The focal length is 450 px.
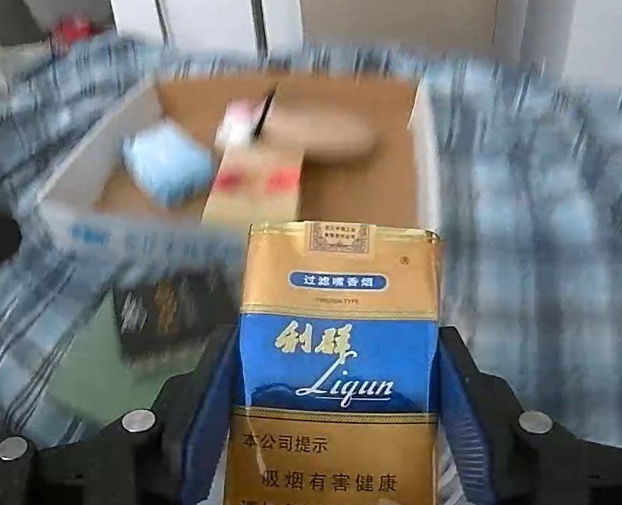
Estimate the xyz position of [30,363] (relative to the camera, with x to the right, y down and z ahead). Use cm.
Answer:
(-16.1, 6.6, 21.4)

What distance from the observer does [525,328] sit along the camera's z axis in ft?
0.70

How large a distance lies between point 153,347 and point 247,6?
1.66 metres

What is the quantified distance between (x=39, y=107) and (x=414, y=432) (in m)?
0.46

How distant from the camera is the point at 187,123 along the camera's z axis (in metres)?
0.37

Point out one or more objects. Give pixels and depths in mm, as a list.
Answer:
- gold-and-blue cigarette pack [337,376]: 106 mm

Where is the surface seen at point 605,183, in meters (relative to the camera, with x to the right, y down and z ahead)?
(0.201, -0.044, 0.255)

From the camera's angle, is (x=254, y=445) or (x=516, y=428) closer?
(x=516, y=428)

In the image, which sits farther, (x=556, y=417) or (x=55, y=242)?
(x=55, y=242)

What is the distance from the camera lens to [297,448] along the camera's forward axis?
99 mm

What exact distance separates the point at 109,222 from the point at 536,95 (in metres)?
0.35

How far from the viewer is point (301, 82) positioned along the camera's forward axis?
0.35m

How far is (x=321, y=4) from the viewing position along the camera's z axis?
103.5 centimetres

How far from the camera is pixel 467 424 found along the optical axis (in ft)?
0.27

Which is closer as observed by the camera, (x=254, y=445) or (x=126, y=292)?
(x=254, y=445)

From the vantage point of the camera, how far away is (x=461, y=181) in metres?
0.30

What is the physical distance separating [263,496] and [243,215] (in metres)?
0.18

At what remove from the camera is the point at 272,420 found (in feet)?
0.34
